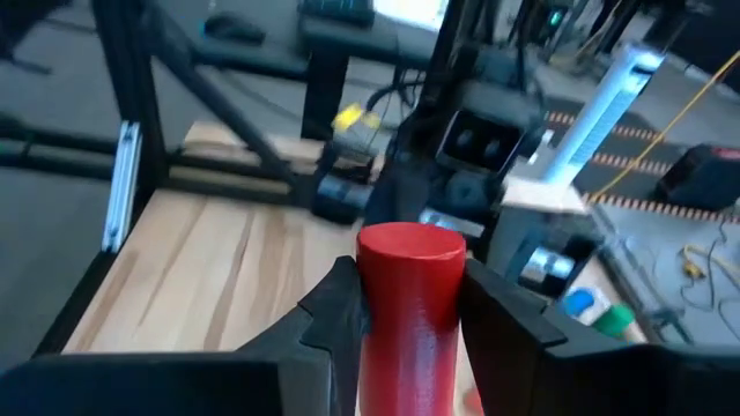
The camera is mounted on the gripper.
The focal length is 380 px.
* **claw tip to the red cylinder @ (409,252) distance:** 0.9 in
